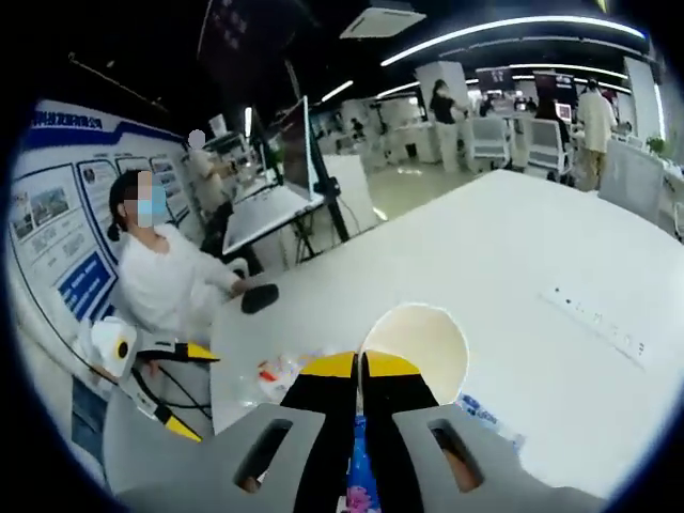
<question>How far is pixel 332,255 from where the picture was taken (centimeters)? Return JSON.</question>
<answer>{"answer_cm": 57.5}</answer>
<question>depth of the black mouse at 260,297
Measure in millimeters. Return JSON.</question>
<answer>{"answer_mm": 469}</answer>
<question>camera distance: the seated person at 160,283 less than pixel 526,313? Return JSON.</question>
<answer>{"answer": false}</answer>
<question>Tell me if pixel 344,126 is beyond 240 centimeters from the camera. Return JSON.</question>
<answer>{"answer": true}</answer>
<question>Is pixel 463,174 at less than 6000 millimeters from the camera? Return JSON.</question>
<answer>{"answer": true}</answer>
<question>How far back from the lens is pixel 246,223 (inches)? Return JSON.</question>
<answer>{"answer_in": 21.7}</answer>
